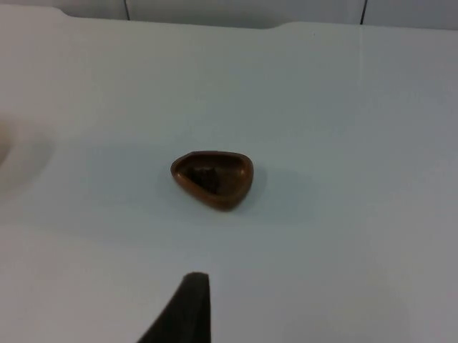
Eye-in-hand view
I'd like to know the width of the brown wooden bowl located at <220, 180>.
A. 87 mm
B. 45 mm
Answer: A. 87 mm
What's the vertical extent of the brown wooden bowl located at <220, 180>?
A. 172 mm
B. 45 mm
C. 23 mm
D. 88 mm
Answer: C. 23 mm
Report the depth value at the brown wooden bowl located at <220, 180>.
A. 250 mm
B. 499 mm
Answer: B. 499 mm
